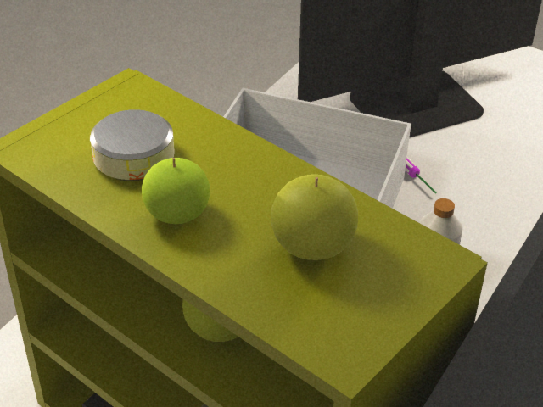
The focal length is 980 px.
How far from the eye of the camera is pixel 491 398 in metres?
1.080

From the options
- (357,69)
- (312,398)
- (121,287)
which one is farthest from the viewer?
(357,69)

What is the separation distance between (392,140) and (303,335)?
2.774 feet

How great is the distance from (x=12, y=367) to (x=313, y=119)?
64.8cm

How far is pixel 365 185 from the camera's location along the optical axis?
1683mm

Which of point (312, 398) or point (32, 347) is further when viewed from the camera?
point (32, 347)

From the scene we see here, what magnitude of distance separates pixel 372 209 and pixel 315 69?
756 mm

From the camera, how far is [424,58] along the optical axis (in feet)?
5.766

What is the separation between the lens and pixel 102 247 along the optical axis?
3.732 ft

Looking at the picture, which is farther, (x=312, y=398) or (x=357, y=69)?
(x=357, y=69)

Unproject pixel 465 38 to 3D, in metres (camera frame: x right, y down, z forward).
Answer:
(0.361, -0.308, 1.809)

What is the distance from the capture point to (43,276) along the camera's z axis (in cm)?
110.2

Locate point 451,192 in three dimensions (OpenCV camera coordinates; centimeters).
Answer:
(31.1, -2.0, 167.6)

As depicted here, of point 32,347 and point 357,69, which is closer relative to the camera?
point 32,347

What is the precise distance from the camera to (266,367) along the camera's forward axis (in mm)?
1005

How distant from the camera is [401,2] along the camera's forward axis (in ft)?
5.540

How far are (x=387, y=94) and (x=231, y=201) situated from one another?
37.41 inches

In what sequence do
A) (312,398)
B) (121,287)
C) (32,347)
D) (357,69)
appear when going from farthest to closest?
(357,69) > (32,347) > (121,287) > (312,398)

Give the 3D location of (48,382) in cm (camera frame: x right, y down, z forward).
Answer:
(-29.4, 23.7, 130.0)

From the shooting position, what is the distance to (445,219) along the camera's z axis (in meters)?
1.437

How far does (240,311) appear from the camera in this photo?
2.875 feet

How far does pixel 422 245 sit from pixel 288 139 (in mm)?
807

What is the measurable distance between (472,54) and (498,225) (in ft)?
1.295
